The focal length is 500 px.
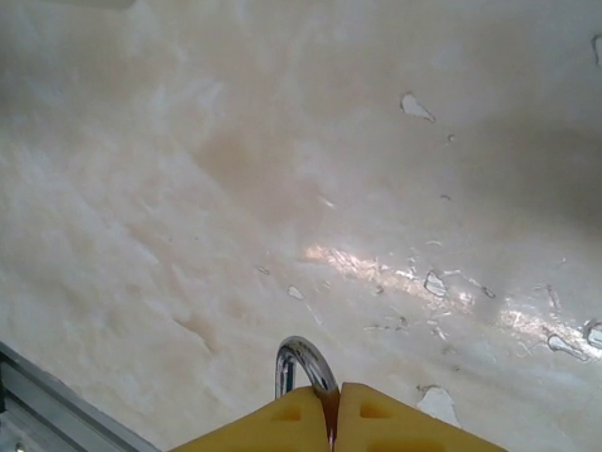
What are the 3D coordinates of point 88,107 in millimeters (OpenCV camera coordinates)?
(-97, -54, 230)

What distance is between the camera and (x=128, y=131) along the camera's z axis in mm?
219

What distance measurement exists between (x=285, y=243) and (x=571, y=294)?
95mm

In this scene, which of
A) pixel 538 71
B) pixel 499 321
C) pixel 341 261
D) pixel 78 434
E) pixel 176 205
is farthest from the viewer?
pixel 78 434

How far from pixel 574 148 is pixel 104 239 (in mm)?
209

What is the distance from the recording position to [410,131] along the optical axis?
0.146 metres

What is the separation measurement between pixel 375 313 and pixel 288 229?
0.043 m

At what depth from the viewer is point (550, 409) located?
5.52 inches

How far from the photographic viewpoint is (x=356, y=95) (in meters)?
0.154

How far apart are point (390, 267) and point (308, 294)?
0.036m

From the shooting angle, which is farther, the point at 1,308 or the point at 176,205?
the point at 1,308

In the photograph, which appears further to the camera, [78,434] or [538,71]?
[78,434]

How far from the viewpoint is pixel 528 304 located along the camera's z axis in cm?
13.7

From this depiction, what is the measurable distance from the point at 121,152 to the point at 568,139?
179mm

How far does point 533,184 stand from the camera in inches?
5.12

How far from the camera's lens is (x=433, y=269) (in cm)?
15.2

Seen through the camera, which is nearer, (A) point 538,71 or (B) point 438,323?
(A) point 538,71

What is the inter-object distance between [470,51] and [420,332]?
0.086 metres

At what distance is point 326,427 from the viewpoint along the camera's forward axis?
7.5cm

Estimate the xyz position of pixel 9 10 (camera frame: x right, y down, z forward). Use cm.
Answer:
(-14.3, -10.6, 24.8)

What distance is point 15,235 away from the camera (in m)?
0.296

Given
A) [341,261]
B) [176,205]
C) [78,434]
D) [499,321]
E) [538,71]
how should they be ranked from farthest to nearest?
[78,434], [176,205], [341,261], [499,321], [538,71]

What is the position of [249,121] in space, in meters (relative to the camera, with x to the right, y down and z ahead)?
(-0.018, -0.037, 0.180)
